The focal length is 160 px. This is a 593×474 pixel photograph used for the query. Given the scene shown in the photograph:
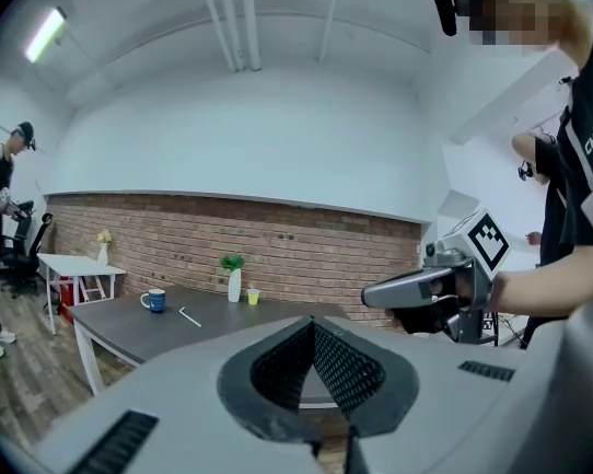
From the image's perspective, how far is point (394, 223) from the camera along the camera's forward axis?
1.204 metres

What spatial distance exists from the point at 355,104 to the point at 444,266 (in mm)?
1613

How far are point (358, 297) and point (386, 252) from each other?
0.418 m

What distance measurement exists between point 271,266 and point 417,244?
47.55 inches

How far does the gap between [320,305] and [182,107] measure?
209.0 centimetres

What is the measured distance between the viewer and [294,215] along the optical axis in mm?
1202

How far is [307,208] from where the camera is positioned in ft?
3.964

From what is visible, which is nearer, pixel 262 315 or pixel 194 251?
pixel 262 315

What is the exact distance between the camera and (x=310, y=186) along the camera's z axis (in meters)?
1.078

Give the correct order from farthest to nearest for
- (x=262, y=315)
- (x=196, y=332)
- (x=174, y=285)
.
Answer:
(x=174, y=285) → (x=262, y=315) → (x=196, y=332)

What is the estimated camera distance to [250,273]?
114.6 cm

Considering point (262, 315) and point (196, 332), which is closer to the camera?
point (196, 332)

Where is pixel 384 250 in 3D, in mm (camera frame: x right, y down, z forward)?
(687, 104, 1177)

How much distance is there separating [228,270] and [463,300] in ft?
4.059

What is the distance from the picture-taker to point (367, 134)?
1.131 meters

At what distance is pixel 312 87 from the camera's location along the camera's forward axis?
3.866 feet

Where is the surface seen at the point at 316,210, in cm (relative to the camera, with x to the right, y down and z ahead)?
(14.9, -19.6, 120.7)

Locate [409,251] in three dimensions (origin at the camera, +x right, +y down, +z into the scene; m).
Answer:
(0.935, 0.120, 1.178)

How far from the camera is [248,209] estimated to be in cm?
120.2

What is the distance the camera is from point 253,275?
1.144 meters

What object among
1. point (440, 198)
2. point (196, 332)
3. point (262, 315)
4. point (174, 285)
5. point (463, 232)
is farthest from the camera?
point (174, 285)

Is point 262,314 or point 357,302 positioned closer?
point 262,314

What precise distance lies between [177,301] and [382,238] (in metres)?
1.437
